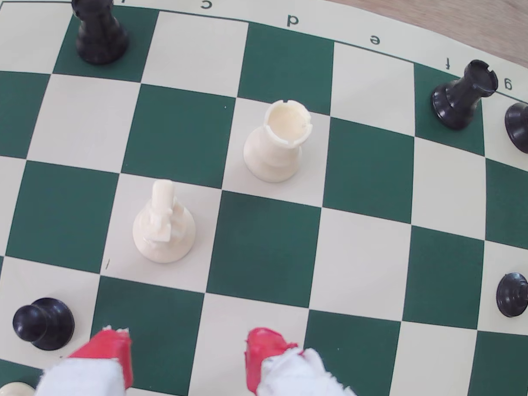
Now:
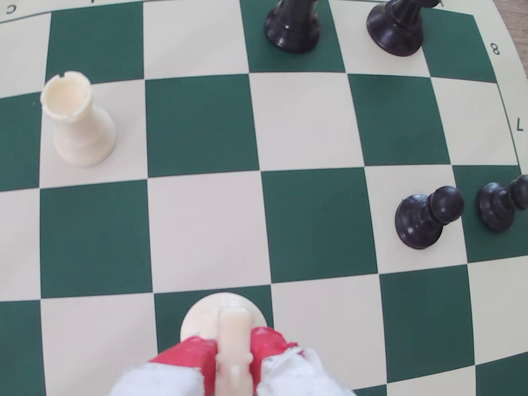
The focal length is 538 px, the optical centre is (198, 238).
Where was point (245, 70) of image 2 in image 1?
[411, 133]
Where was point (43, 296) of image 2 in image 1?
[208, 290]
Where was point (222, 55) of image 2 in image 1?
[394, 113]
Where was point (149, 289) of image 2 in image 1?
[306, 305]
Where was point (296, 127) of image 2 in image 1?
[442, 194]
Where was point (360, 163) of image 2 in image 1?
[482, 237]
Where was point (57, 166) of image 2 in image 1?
[241, 174]
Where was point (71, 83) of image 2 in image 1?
[291, 111]
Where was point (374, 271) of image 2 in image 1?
[475, 327]
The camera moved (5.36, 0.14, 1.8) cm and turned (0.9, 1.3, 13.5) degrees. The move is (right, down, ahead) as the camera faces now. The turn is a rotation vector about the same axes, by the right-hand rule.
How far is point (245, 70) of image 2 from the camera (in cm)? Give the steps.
Match in image 1: (411, 133)
Lens distortion: too large to triangulate
Depth: about 18.2 cm
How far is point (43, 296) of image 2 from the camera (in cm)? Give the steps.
Match in image 1: (208, 290)
Lens distortion: too large to triangulate
Depth: about 16.6 cm
